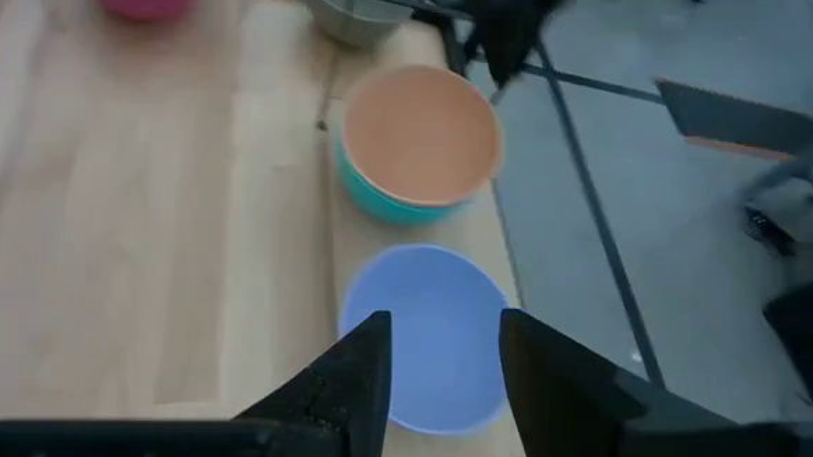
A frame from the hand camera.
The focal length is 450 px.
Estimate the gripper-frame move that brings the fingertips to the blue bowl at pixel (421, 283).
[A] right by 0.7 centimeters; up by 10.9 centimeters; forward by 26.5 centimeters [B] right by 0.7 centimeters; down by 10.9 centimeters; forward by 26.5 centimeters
[B]
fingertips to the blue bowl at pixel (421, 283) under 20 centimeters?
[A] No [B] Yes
[A]
